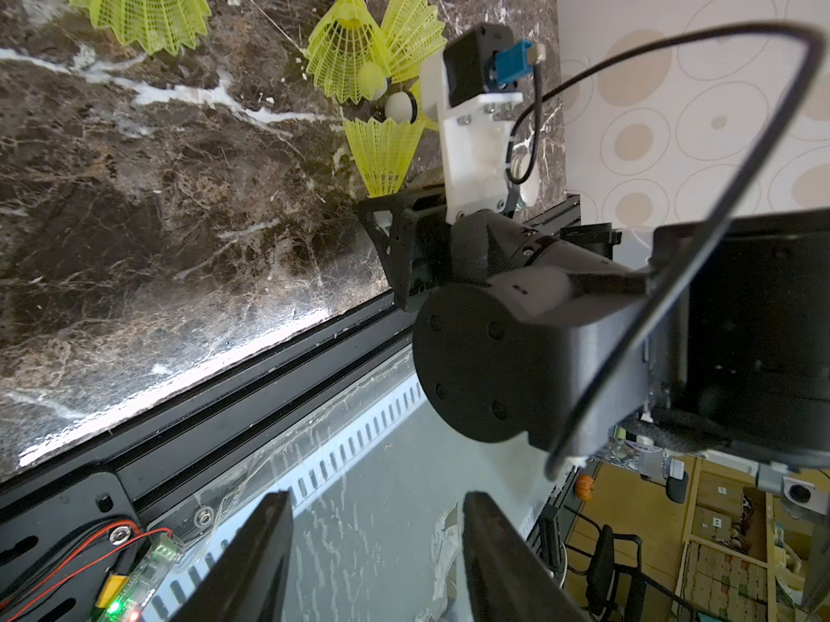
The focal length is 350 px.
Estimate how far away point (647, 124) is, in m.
0.610
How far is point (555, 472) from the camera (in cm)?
11.3
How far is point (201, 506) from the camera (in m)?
0.230
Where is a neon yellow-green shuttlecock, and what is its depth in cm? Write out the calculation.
Pixel: (347, 42)
Edge pixels: (311, 74), (381, 32)
Size in the image = sqrt((381 - 311)**2 + (74 - 32)**2) = 82 px
Real size ~ 6.0 cm
Distance = focal length * real size / size in the image = 350 * 6.0 / 82 = 25.6 cm
